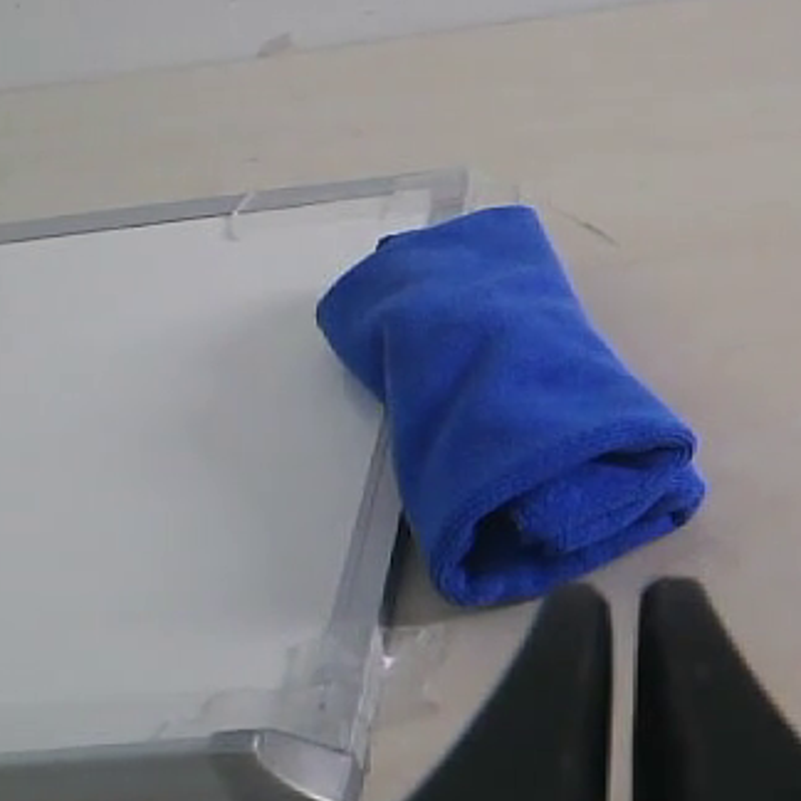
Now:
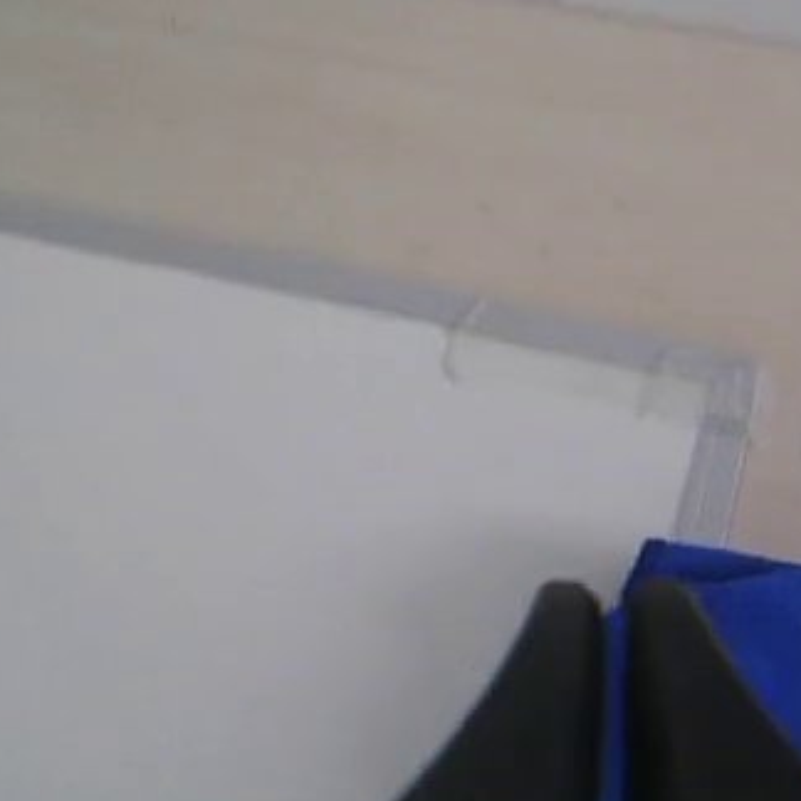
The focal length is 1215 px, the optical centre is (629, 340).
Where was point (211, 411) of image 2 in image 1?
[36, 299]
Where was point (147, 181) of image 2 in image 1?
out of view
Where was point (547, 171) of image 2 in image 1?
[295, 127]
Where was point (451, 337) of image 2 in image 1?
[228, 219]
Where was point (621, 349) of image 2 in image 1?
[363, 191]
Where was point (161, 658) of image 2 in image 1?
[8, 428]
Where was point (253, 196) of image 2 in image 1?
[60, 193]
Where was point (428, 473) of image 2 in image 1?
[218, 286]
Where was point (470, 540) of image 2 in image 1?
[256, 308]
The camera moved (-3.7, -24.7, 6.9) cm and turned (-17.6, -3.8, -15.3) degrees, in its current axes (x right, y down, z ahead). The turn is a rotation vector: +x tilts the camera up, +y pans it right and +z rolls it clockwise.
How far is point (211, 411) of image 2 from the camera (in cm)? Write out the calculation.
Same point in image 1: (36, 299)
Lens distortion: small
With the camera's turn undone = (36, 299) rotated by (17.6, 3.8, 15.3) degrees = (174, -237)
Shift in y = -237 - 411 = -648 px
Pixels from centre = -237 - 340 = -577 px
Depth = (focal length * move down - pixels from centre * move ahead) / shift = (1215 * (-24.7) - (-577) * 6.9) / (-648) = (-30010.5 - (-3981.3)) / (-648) = -26029.2 / (-648) = 40.2 cm
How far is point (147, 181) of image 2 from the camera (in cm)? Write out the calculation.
Same point in image 1: out of view, so can't triangulate
Depth ~ 46.7 cm
